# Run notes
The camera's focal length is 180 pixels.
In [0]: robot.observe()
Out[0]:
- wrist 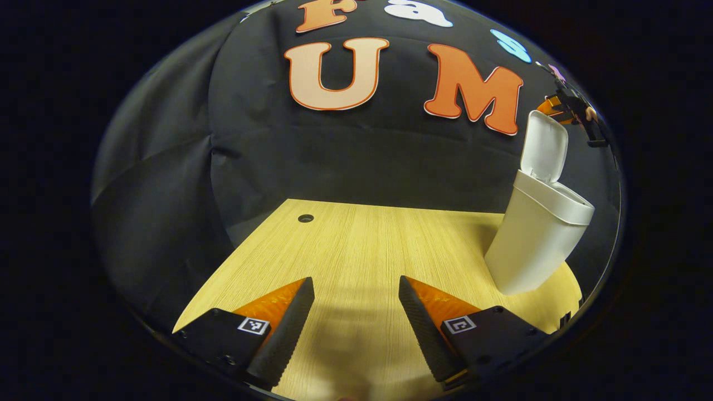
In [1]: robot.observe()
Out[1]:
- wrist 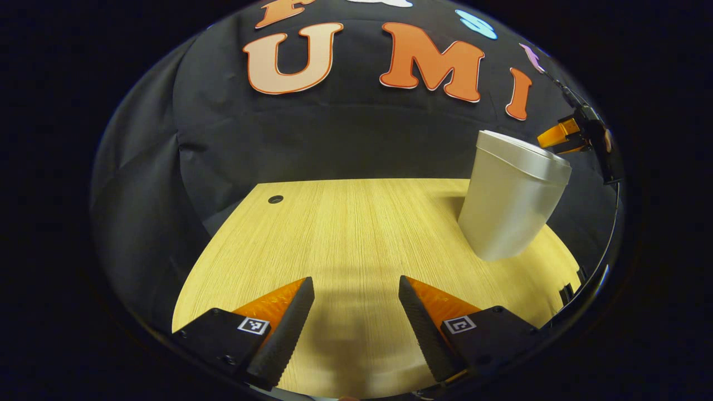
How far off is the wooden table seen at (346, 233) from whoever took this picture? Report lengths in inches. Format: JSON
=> {"value_in": 16.5}
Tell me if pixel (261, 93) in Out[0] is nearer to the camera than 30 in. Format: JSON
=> {"value": true}
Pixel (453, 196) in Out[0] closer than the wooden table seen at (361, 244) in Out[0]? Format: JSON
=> {"value": false}
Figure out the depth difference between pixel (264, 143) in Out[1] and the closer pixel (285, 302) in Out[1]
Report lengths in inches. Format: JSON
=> {"value_in": 15.1}
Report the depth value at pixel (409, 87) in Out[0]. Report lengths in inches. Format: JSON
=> {"value_in": 14.7}
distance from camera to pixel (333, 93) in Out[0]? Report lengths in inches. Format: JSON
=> {"value_in": 15.7}
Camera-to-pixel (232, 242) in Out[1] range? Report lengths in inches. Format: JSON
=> {"value_in": 14.7}
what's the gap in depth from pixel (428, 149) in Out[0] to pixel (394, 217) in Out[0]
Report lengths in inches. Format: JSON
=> {"value_in": 3.5}
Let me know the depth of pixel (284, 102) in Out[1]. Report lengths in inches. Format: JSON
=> {"value_in": 15.8}
